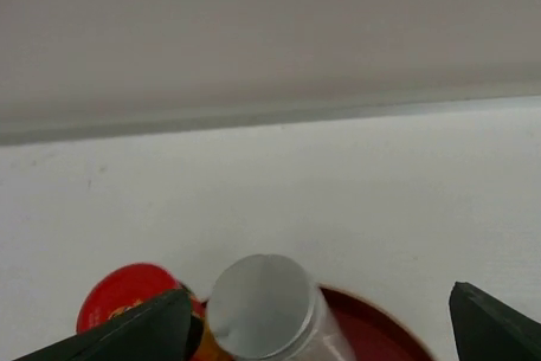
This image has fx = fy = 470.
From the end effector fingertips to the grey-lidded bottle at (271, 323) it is 9 centimetres.
